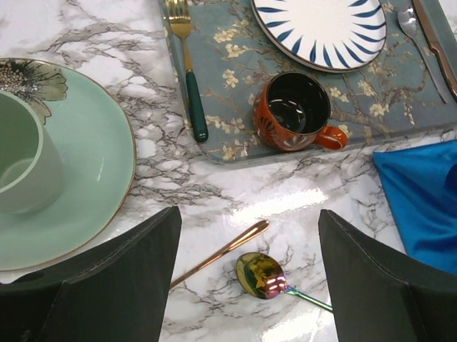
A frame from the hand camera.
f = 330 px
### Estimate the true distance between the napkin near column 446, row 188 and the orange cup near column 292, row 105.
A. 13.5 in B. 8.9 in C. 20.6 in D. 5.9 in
B.

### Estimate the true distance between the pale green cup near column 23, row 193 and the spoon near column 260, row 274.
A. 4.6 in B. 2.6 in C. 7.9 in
C.

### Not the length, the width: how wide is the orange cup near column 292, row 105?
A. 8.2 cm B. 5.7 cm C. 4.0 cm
A.

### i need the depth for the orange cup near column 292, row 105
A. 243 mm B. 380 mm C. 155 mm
B.

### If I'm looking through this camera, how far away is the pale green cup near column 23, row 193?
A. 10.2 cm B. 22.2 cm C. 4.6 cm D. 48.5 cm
B.

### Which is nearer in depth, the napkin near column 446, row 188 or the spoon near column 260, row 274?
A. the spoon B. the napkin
A.

